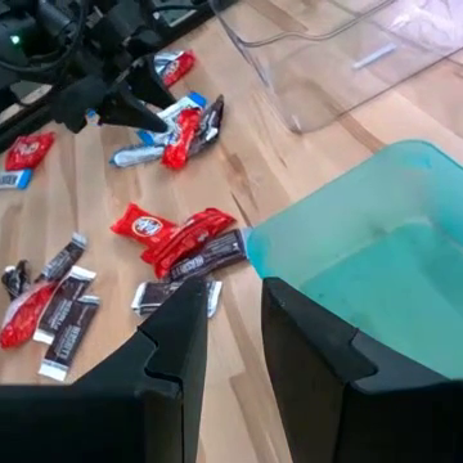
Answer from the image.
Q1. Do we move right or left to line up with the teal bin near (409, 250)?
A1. Right.

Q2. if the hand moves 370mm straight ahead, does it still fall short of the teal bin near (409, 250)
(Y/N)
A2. N.

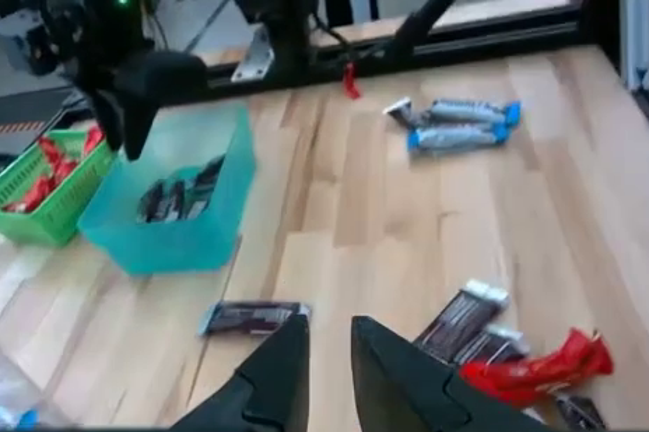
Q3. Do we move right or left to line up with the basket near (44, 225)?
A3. Left.

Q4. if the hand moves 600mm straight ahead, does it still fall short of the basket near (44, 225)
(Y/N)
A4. N.

